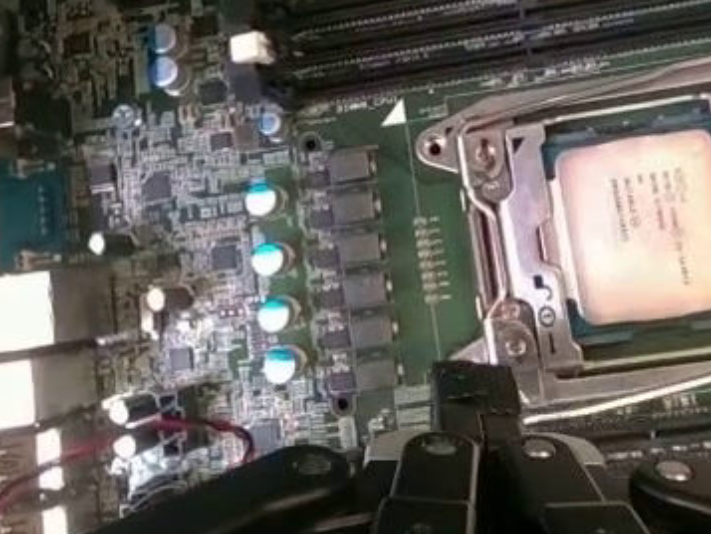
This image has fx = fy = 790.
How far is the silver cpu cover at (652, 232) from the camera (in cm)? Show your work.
Real size ≈ 7.6 cm
Opposite edges: (621, 76), (683, 389)
Apparent size = √((683 − 621)² + (389 − 76)²) = 319 px
Depth = focal length × real size / apparent size = 790 × 7.6 / 319 = 18.8 cm
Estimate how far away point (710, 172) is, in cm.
18.3
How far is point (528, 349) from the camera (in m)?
0.186
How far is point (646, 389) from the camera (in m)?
0.184
